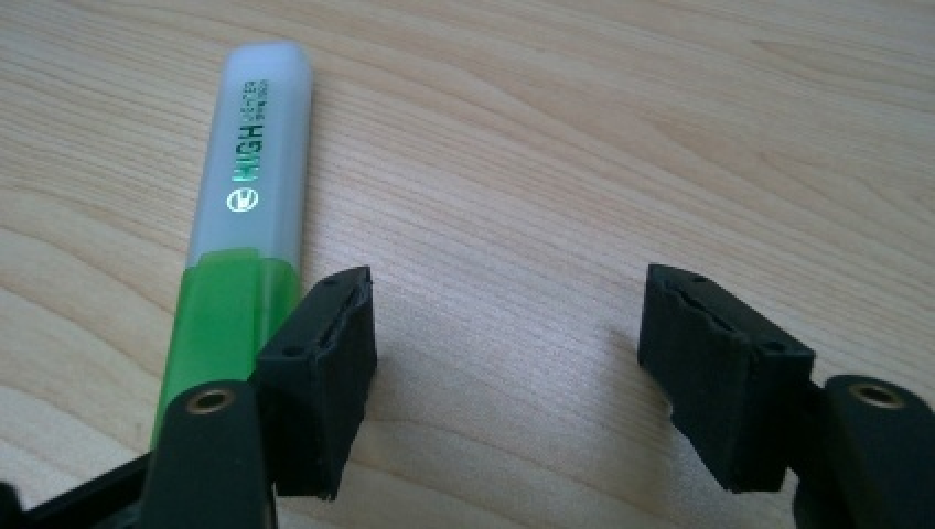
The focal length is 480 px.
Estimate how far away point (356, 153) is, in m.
0.14
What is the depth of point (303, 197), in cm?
12.5
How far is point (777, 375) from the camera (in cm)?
6.1
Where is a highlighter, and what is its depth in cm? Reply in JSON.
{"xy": [239, 292], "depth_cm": 10.0}
